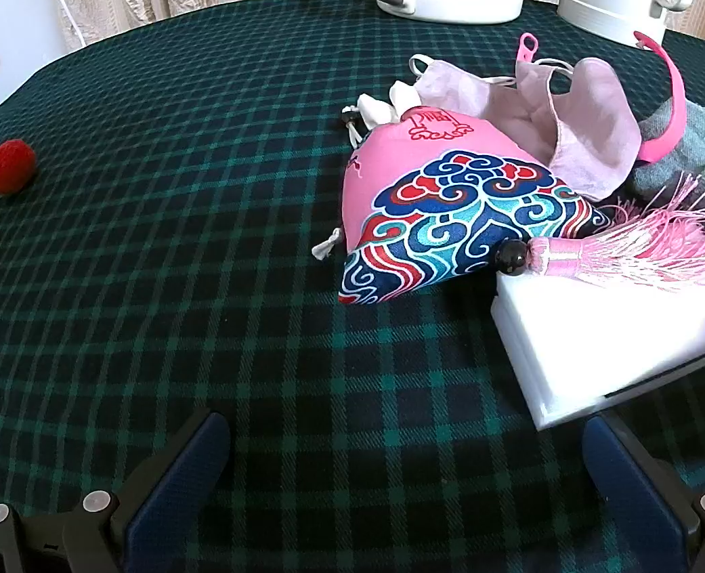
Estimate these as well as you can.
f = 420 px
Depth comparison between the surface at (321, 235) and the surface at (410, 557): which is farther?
The surface at (321, 235)
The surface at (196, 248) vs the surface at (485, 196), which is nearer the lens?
The surface at (485, 196)
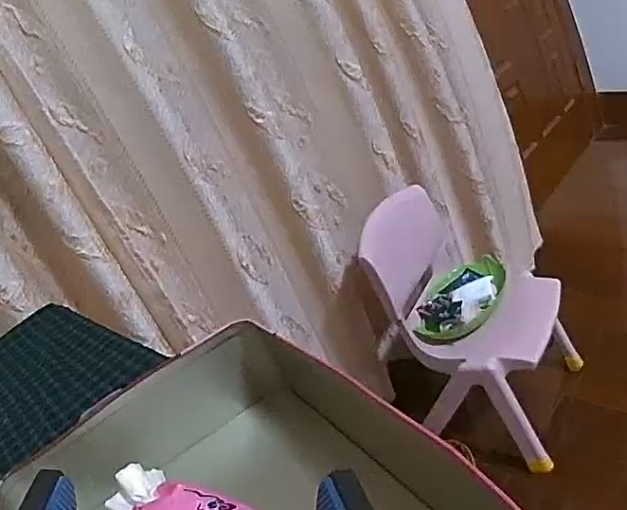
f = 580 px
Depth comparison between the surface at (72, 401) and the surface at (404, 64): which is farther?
The surface at (404, 64)
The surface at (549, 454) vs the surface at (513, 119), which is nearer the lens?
The surface at (549, 454)
